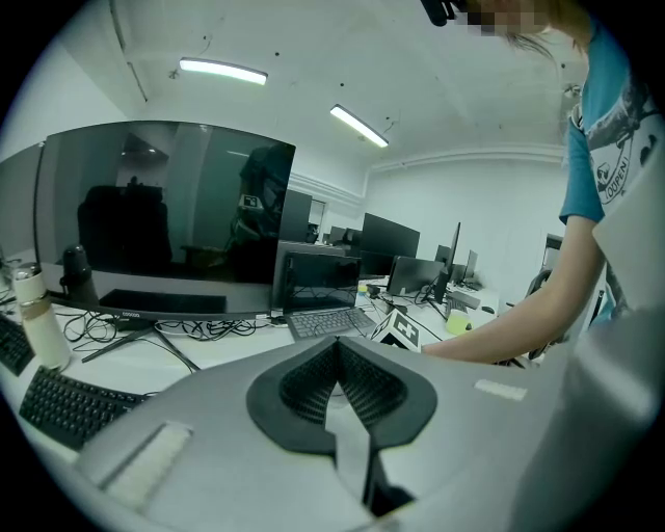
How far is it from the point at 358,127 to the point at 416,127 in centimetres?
119.0

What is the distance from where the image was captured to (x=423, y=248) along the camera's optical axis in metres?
2.700

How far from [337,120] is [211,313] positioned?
3556mm

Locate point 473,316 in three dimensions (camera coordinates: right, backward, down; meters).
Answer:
(0.861, -0.761, 0.336)

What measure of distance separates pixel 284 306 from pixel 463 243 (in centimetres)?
283.7

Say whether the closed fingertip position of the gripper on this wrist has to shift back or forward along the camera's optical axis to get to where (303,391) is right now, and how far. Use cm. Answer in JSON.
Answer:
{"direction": "back", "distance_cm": 4.4}

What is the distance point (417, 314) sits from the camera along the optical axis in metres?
0.714

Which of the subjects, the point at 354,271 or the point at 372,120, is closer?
the point at 354,271

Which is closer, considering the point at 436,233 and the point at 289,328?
the point at 289,328

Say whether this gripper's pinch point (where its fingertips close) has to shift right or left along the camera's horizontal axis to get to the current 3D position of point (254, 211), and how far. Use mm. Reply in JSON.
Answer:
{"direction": "left", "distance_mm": 151}

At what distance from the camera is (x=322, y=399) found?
0.262 ft

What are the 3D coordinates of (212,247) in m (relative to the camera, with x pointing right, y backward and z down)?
(-0.211, -0.231, -0.025)

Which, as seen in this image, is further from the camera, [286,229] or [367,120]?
[367,120]

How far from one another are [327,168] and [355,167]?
0.792 m

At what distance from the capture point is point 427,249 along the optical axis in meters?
2.636

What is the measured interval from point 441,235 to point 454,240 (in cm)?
233.0

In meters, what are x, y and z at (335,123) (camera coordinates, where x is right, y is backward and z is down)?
(0.006, -2.500, -2.759)

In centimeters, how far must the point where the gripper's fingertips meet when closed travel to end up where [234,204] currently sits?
26.5

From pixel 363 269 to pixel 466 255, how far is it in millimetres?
2287

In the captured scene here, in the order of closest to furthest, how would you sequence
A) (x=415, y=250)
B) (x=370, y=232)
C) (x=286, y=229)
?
(x=286, y=229) → (x=370, y=232) → (x=415, y=250)

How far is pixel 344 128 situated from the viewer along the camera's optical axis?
2.610 m

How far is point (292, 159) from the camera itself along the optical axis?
260mm

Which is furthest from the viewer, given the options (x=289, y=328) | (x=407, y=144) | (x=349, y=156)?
(x=349, y=156)

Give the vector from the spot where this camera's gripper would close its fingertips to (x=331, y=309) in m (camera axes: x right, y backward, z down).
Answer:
(-0.019, -0.499, 0.133)

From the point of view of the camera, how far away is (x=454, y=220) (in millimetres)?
2252

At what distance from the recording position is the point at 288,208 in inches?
25.34

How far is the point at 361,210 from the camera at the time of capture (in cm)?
392.2
